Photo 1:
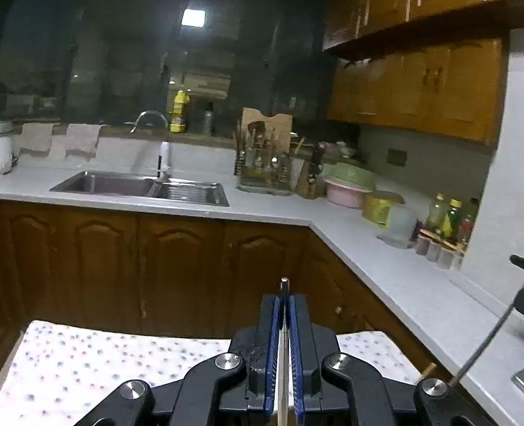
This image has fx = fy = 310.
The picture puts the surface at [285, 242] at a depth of 133 centimeters.
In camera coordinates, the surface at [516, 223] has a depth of 64 centimeters.
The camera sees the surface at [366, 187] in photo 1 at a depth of 162 centimeters.
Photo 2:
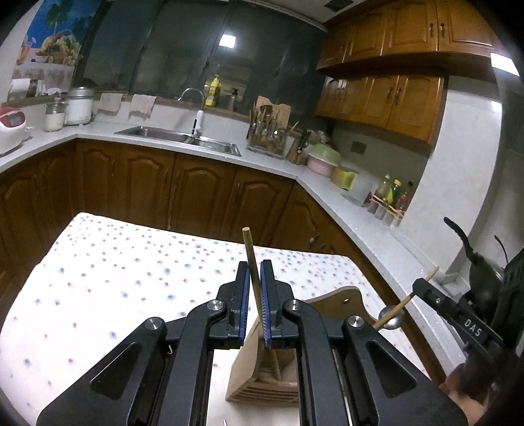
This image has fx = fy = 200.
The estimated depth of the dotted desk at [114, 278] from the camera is 27 centimeters.
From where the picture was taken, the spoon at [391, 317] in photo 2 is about 16 centimeters away.
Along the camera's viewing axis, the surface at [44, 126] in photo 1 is 140 centimeters out.
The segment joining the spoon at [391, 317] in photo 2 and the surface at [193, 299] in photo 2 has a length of 29 centimeters.
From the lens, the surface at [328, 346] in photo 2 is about 5 centimeters away.
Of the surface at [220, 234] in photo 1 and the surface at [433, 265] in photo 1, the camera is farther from the surface at [220, 234] in photo 1.
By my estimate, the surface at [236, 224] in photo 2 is 128 centimeters from the camera.
